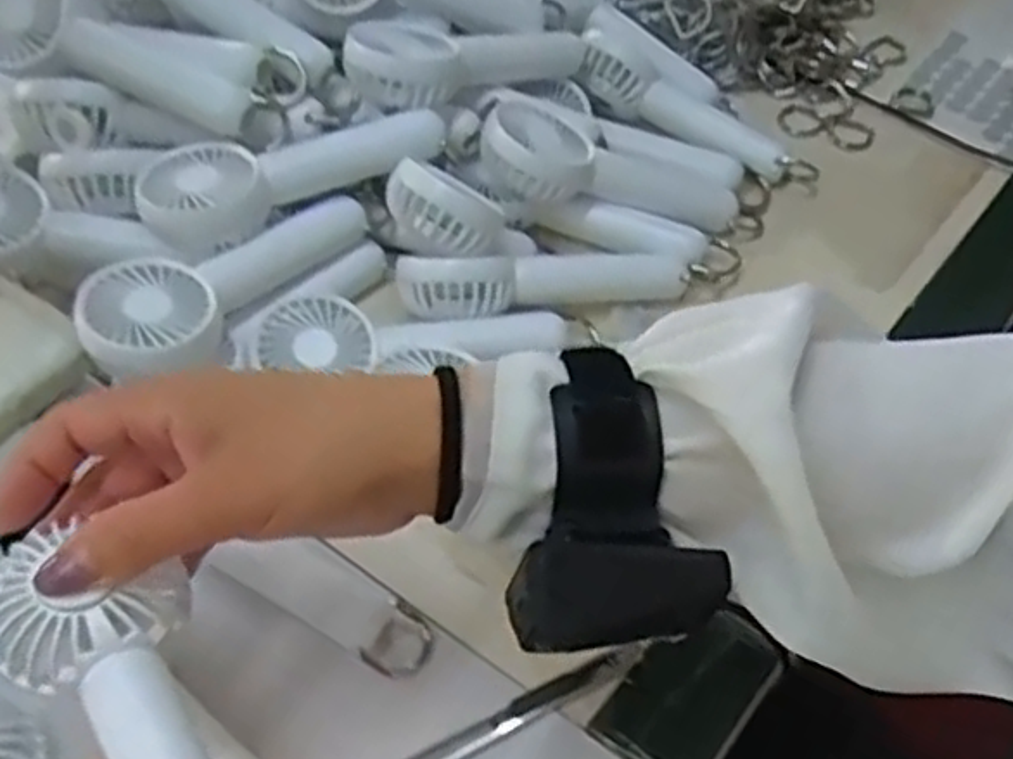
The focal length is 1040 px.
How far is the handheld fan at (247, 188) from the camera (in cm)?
51.1
